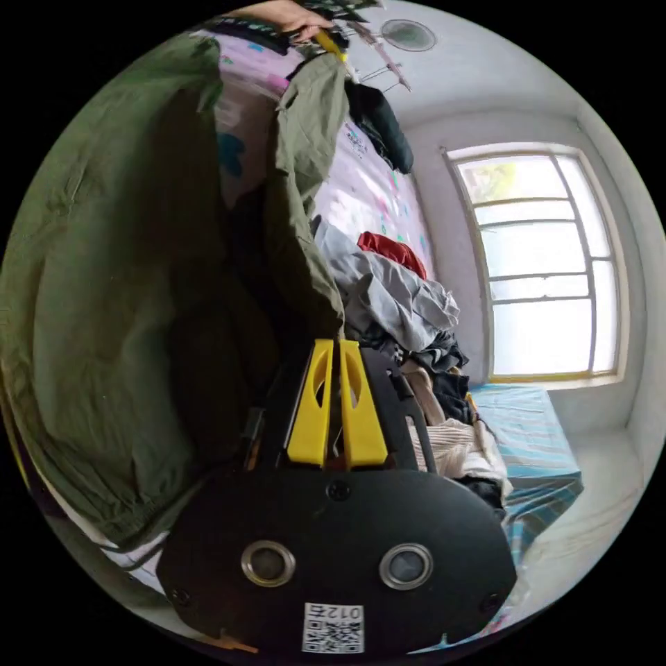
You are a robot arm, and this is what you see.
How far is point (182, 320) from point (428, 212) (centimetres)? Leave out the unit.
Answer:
222.7
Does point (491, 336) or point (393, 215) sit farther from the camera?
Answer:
point (491, 336)
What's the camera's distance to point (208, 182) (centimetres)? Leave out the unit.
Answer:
14.7
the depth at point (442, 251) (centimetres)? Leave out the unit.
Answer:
164.4
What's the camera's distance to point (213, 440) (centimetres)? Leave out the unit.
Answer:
16.9
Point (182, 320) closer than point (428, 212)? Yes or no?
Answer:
Yes
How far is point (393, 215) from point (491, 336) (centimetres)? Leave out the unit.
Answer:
162.9
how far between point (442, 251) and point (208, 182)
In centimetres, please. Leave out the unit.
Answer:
205.4
